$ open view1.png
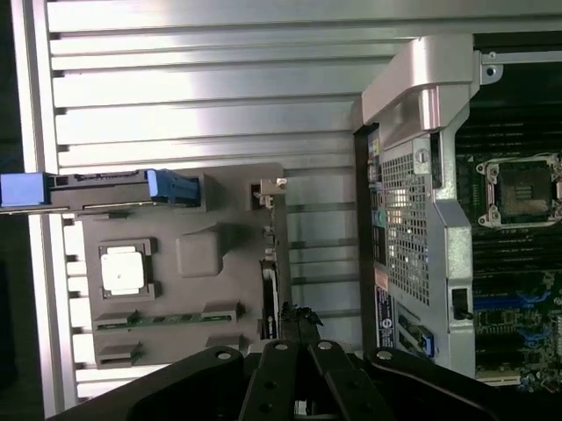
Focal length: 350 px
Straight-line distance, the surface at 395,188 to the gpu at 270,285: 0.135m.
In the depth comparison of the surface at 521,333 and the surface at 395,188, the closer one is the surface at 395,188.
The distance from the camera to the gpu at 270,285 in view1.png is 0.299m.
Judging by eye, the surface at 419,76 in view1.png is 0.215m from the camera.
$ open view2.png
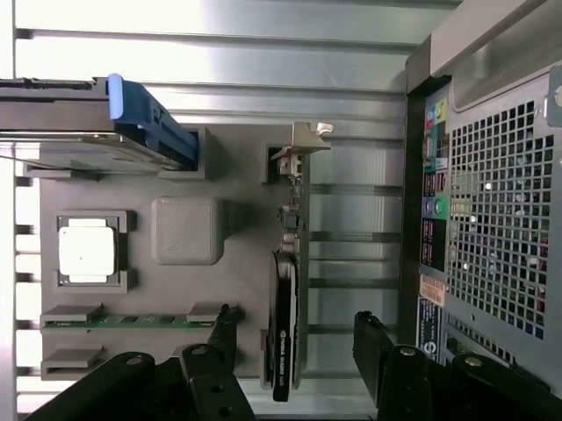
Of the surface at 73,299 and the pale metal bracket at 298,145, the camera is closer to the pale metal bracket at 298,145.
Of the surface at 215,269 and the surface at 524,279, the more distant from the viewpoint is the surface at 215,269.
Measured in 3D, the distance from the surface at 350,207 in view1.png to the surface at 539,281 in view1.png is 0.220m.
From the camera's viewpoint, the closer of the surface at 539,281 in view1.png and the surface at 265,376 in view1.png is the surface at 265,376 in view1.png.
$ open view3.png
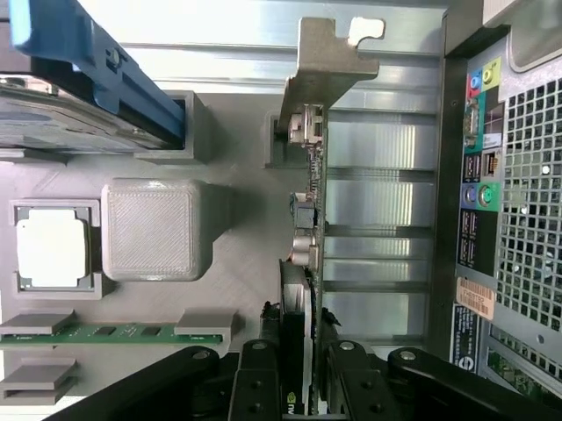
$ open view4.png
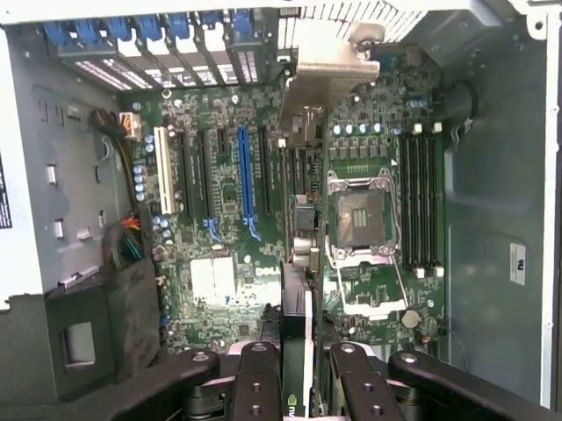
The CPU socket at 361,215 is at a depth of 0.363m.
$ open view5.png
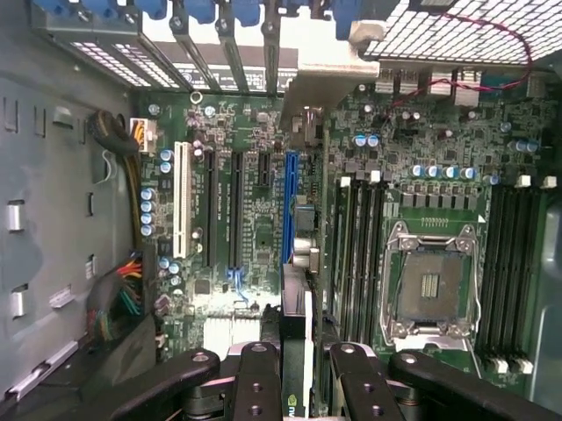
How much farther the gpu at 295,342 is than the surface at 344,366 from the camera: 0.030m.
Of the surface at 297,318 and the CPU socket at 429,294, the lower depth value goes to the surface at 297,318.
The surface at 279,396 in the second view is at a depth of 0.217m.
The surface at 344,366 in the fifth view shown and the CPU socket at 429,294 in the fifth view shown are 0.211m apart.
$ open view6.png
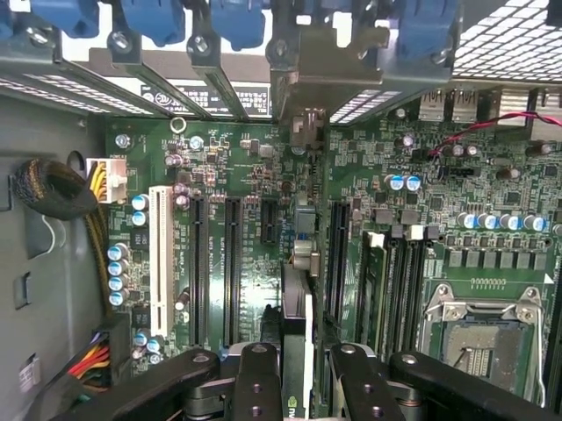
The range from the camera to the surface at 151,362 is 0.211m.
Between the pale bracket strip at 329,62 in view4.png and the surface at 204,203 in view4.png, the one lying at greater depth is the surface at 204,203 in view4.png.
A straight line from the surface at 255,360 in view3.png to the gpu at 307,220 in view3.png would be 0.062m long.
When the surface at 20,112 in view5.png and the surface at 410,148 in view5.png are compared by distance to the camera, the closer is the surface at 20,112 in view5.png.
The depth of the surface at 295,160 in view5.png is 0.259m.
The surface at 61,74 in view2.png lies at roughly 0.282m from the camera.
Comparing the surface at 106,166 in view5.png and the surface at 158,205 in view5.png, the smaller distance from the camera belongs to the surface at 106,166 in view5.png.
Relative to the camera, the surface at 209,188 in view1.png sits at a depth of 0.350m.
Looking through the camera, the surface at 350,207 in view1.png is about 0.382m away.
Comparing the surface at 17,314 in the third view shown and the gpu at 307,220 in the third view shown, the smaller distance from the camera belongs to the gpu at 307,220 in the third view shown.
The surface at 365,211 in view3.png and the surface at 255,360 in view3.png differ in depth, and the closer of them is the surface at 255,360 in view3.png.
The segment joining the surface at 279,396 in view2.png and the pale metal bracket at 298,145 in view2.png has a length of 0.158m.
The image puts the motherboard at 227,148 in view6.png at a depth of 0.198m.
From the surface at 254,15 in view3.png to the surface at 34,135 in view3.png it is 0.156m.
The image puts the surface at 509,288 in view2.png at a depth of 0.174m.
